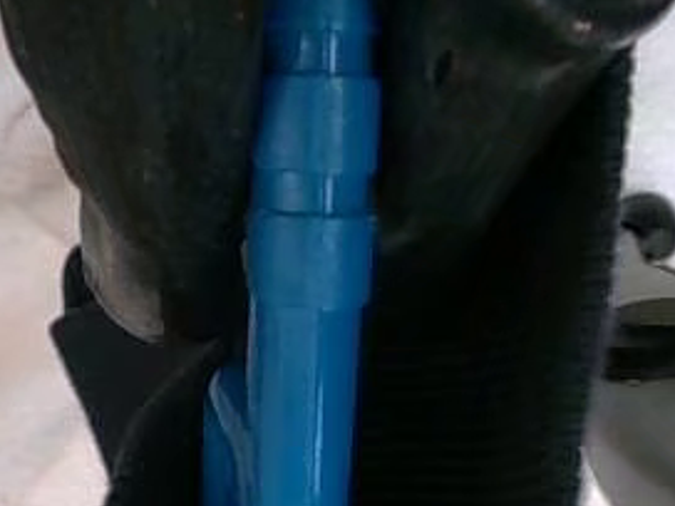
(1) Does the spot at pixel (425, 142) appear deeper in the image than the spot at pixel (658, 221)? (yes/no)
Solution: No.
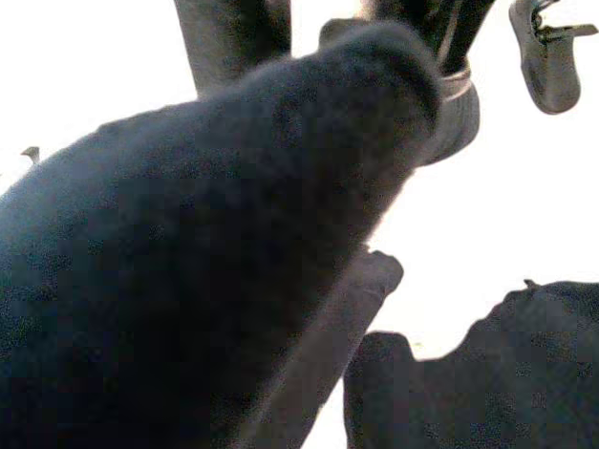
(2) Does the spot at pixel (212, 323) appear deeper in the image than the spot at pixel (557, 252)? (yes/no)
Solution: No.
